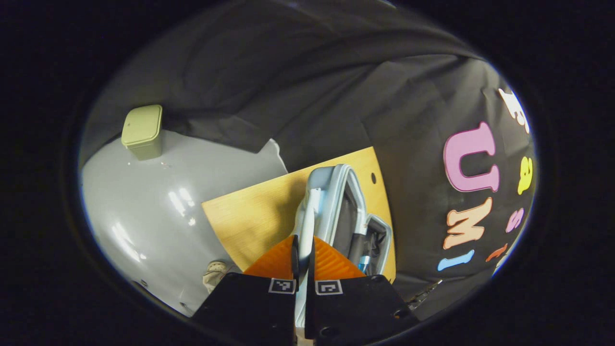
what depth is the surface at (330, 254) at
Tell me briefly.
About 0.107 m.
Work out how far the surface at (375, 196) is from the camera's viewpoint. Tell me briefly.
0.616 m or so.
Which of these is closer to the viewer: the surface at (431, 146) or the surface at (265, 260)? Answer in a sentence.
It looks like the surface at (265, 260) is nearer.
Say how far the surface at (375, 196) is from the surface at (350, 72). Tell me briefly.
Somewhere around 0.644 m.
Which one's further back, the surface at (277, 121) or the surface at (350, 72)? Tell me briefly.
The surface at (277, 121), I'd say.
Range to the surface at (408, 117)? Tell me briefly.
Around 0.528 m.
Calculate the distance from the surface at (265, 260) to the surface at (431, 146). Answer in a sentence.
It's about 0.716 m.
